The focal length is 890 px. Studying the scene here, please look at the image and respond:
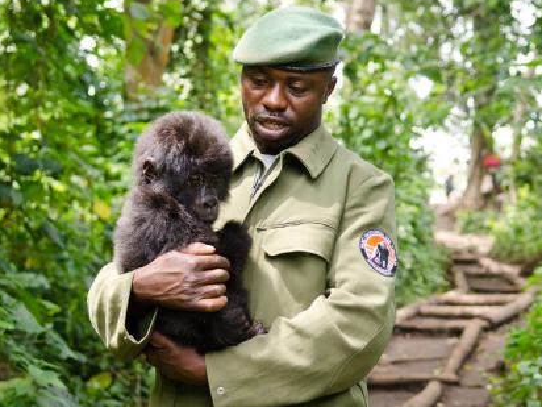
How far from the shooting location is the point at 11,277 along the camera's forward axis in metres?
4.47

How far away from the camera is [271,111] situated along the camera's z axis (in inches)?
89.3

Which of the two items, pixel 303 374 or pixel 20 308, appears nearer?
pixel 303 374

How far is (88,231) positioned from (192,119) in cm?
420

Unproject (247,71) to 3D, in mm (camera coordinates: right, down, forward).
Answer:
(-60, -337, 2292)

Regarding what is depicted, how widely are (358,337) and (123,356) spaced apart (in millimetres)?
589

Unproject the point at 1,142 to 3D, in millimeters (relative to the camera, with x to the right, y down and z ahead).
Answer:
(-1503, -339, 4909)

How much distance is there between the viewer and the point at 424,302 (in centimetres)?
1206

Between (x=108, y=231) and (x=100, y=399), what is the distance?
1.19 meters

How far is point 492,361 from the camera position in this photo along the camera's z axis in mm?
9138

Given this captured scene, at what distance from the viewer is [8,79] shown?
4869 millimetres

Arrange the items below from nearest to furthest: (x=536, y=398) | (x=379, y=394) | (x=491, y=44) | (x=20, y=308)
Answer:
1. (x=20, y=308)
2. (x=536, y=398)
3. (x=379, y=394)
4. (x=491, y=44)

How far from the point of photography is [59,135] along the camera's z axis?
16.7ft

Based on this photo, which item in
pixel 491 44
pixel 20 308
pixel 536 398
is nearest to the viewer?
pixel 20 308

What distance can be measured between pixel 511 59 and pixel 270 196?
9.46m

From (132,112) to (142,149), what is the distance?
512 centimetres

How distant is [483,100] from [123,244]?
16.7 metres

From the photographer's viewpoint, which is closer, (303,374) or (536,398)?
(303,374)

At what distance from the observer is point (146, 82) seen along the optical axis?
8.54 metres

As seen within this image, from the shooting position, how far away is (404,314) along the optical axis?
1138 centimetres

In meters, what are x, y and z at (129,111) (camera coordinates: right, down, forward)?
(-1.17, -0.76, 7.34)

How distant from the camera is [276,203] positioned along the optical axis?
229 centimetres

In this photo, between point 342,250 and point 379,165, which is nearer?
point 342,250
